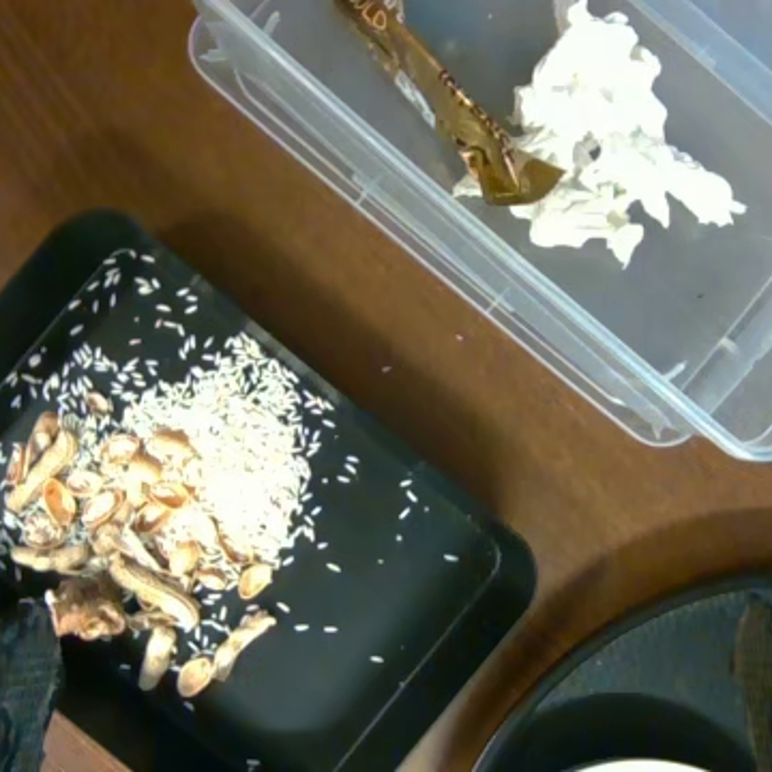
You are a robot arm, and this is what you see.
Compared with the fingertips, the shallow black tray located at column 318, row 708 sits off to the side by 4.2 cm to the left.
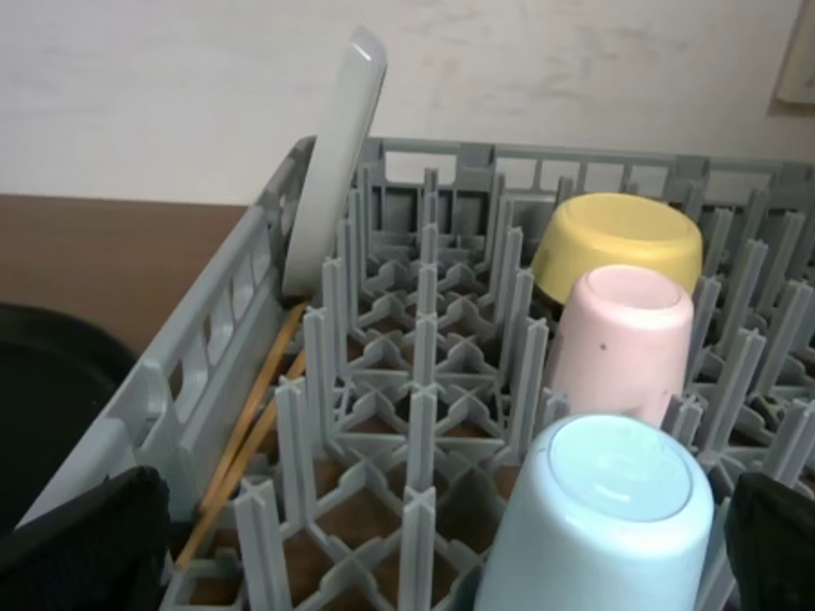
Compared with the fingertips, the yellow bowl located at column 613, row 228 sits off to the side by 10.6 cm to the right.
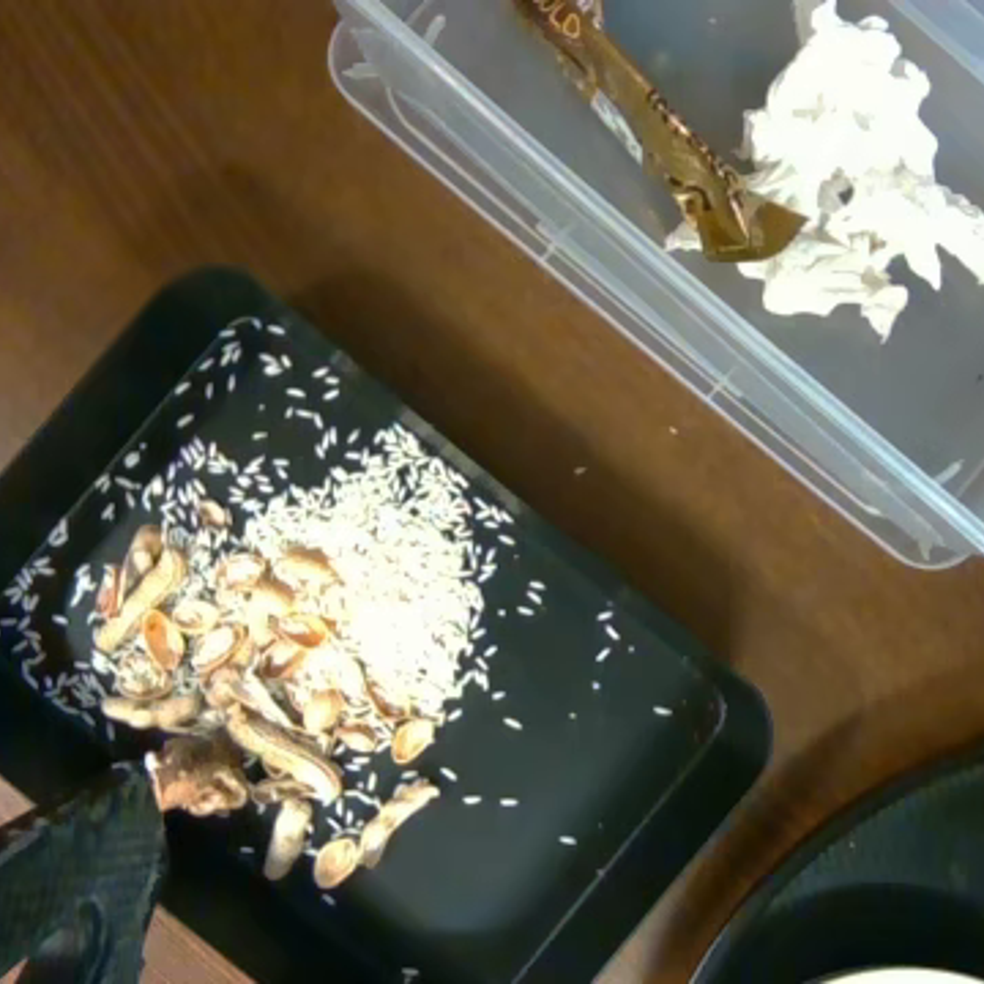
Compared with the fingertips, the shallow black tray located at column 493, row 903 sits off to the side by 4.2 cm to the left.
